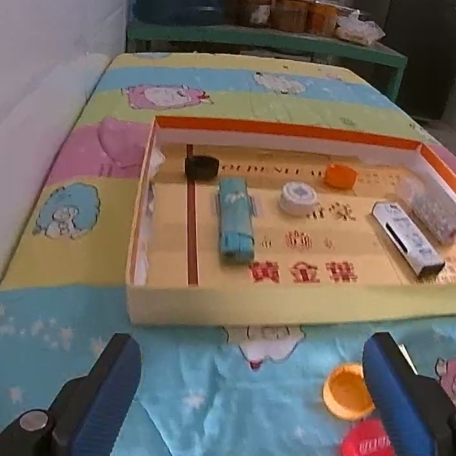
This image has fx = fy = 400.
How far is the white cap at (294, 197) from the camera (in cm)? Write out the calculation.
Real size ≈ 3.1 cm
Opposite edges: (279, 196), (317, 201)
Size in the image = √((317 − 279)² + (201 − 196)²) = 38 px
Distance from the camera = focal length × real size / size in the image = 400 × 3.1 / 38 = 32.6 cm
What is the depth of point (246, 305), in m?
0.213
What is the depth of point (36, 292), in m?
0.219
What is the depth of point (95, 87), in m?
0.549
